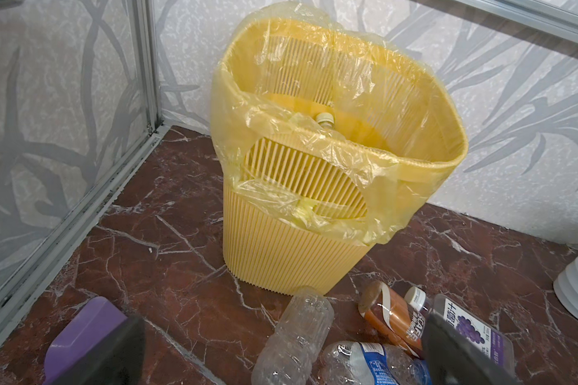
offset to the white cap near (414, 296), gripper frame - 8.4 inches to the right, 10.8 inches down, 9.8 inches forward.
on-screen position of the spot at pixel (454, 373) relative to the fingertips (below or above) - Below.
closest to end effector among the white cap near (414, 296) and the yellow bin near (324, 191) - The yellow bin.
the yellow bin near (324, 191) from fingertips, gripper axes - 1.6 inches to the right, 1.4 inches down, 6.0 inches forward.
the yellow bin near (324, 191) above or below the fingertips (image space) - Above.
